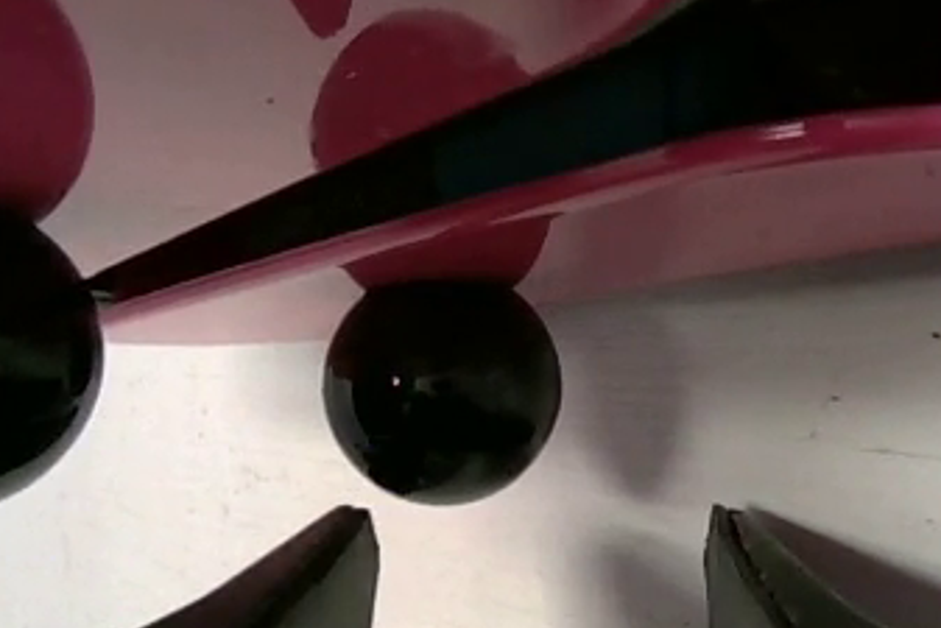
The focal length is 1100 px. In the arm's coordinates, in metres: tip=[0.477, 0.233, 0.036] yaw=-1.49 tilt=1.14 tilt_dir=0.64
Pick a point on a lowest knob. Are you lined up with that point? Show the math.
Lowest knob: pixel (442, 389)
Going straight down, the gripper lands at: (644, 527)
Offset right in the picture ~ 0.006 m (as if seen from straight overhead; perspective puts the point's pixel left of the landing spot)
Offset up in the picture ~ 0.020 m
Picture right, in the arm's axes = (cos(yaw), sin(yaw)) = (cos(-1.49), sin(-1.49)) = (0.081, -0.997)
Picture up, in the arm's axes = (-sin(yaw), cos(yaw)) = (0.997, 0.081)
Move = offset right * picture right + offset up * picture up = 0.006 * (0.081, -0.997) + 0.020 * (0.997, 0.081) = (0.020, -0.004) m
Goal = tip + move = (0.477, 0.233) + (0.020, -0.004) = (0.497, 0.229) m
Distance to move = sqrt(0.020**2 + (-0.004)**2) = 0.02040 m
Lined up (within 0.02 m)? 0.02040 >= 0.02, so no
